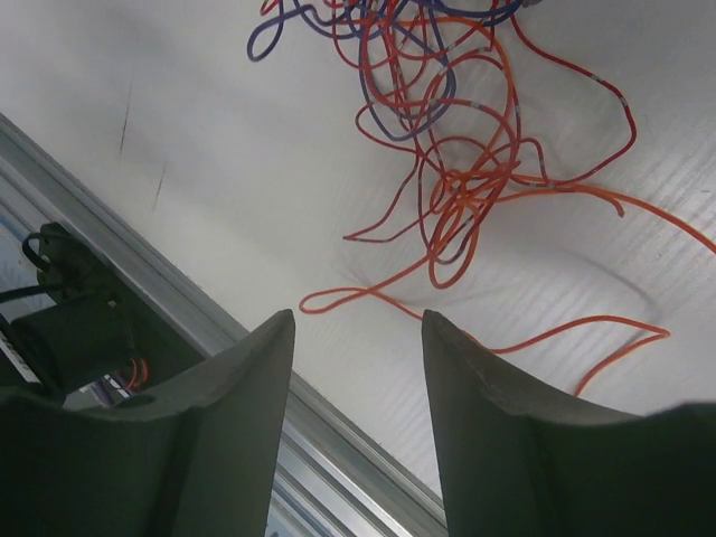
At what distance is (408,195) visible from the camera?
0.666 feet

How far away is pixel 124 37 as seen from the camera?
258 millimetres

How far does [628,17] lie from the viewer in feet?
0.483

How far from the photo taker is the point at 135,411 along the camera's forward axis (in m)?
0.063

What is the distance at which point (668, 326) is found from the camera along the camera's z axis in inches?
6.66

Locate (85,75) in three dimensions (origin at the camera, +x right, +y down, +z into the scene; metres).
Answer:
(-0.181, -0.131, 0.285)

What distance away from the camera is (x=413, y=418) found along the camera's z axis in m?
0.242

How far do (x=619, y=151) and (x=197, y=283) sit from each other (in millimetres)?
250

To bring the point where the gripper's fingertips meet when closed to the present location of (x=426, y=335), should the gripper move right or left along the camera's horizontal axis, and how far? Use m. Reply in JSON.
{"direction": "right", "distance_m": 0.023}

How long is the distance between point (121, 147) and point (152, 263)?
8.1 centimetres

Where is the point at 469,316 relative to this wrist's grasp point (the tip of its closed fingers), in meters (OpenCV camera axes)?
(0.054, 0.002, 0.058)

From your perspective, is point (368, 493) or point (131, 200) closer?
point (368, 493)

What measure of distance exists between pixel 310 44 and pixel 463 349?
0.549ft

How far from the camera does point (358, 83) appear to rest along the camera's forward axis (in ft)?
0.650

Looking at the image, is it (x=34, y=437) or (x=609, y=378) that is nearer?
(x=34, y=437)

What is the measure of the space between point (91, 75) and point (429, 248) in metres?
0.251

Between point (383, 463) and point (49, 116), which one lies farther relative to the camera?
point (49, 116)

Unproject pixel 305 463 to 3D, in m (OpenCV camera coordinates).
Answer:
(-0.036, 0.129, 0.295)

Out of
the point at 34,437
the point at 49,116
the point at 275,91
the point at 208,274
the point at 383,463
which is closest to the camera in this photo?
the point at 34,437

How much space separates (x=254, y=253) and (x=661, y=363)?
0.209 metres

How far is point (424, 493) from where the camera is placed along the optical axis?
0.839 feet

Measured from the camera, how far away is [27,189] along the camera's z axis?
14.02 inches

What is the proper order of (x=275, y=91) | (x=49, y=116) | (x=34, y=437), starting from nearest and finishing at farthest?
(x=34, y=437) < (x=275, y=91) < (x=49, y=116)

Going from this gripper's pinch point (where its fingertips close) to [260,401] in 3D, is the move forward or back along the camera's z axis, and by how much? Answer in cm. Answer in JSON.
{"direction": "back", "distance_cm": 5.2}

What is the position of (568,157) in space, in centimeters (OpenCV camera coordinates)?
(8.1, -4.5, 16.8)

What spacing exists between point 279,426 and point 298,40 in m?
0.176

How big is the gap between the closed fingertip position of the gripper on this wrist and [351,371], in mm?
110
